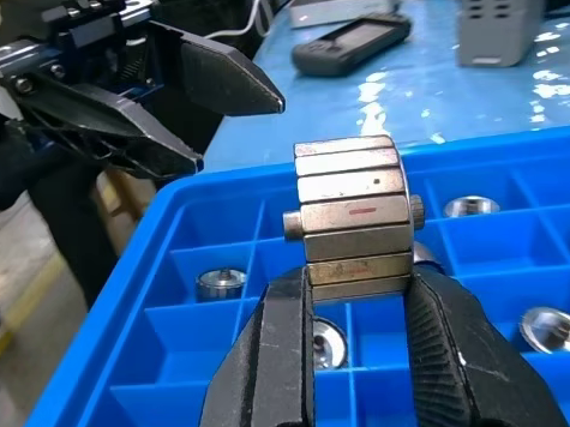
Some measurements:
camera to the roller seen at (352,218) distance pls
(Unit: cm)
9.7

How far is pixel (168,344) from me, looking through this camera? (Unit: cm)
24.6

When you look at this photo, can you tell me which of the two, pixel (558,290) or pixel (444,413), is positioned farther away from the camera that took it?
pixel (558,290)

Depth estimate for pixel (259,202), please. (Unit: cm)
31.1

Between pixel (211,400) and pixel (381,30), what's closest to the camera?
pixel (211,400)

